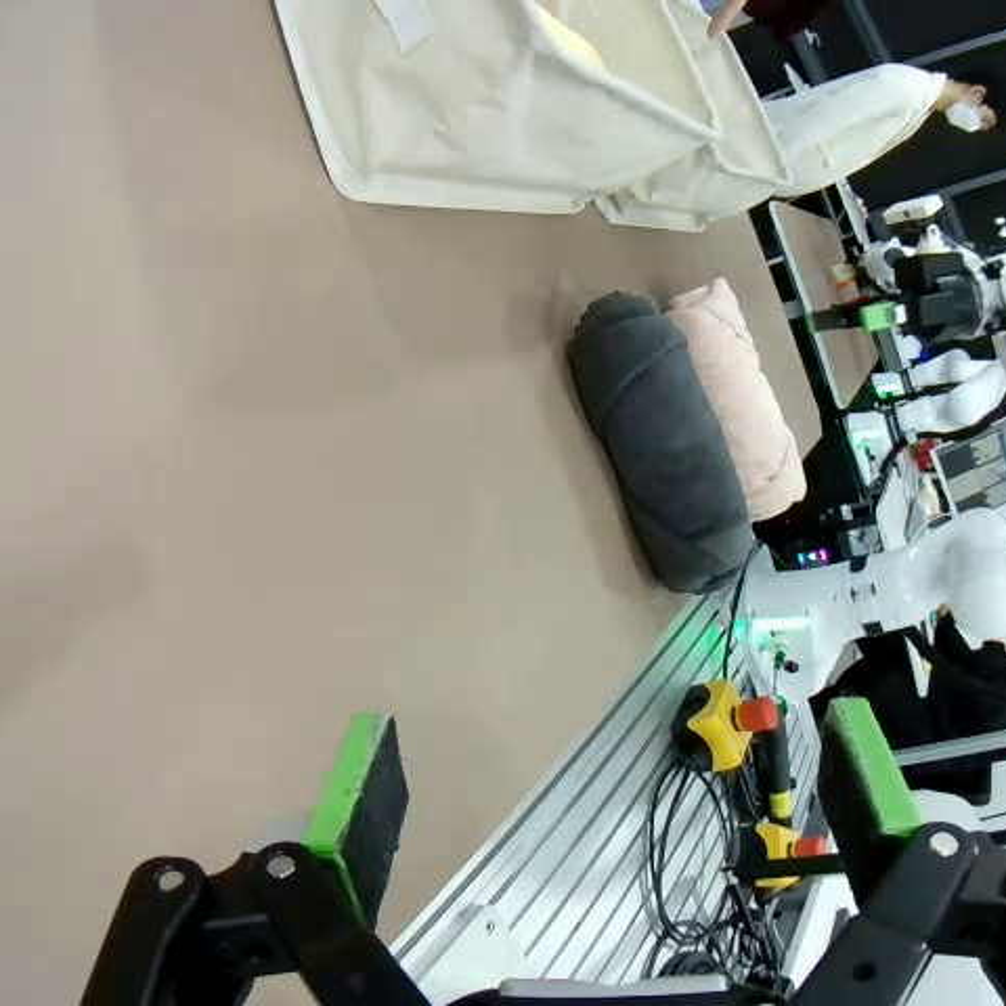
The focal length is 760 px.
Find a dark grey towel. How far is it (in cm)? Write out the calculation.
Location: (640, 392)
Opposite edges: (601, 298), (721, 586)
Apparent span = sqrt((721 - 601)**2 + (586 - 298)**2) = 312 px
Real span ~ 21.4 cm
Distance from the camera = focal length * real span / apparent span = 760 * 21.4 / 312 = 52.1 cm
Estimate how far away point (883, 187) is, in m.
3.84
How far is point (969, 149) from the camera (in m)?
3.56
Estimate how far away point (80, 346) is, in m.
0.22
